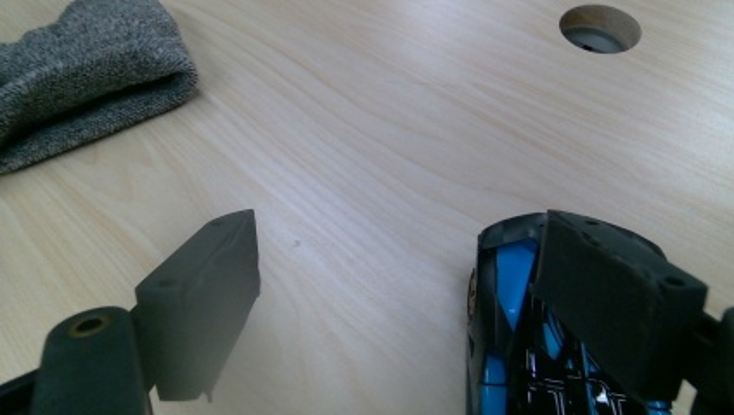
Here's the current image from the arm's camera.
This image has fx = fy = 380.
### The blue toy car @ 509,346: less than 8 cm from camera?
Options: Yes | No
No

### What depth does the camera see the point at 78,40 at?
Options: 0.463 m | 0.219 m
0.219 m

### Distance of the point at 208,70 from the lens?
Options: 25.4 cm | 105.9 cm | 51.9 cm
25.4 cm

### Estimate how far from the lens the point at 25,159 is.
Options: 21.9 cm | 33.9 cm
21.9 cm

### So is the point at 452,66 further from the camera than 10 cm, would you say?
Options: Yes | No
Yes

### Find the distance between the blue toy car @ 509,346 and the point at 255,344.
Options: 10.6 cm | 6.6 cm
10.6 cm

